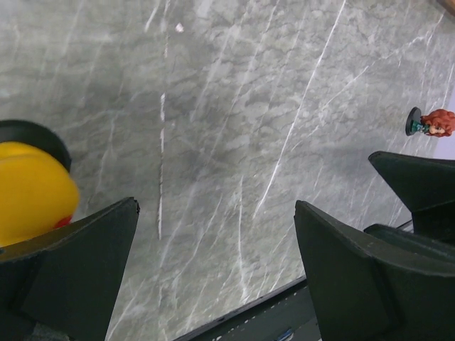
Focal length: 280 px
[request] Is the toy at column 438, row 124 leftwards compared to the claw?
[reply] No
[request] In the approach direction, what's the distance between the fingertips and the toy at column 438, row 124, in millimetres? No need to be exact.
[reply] 240 millimeters
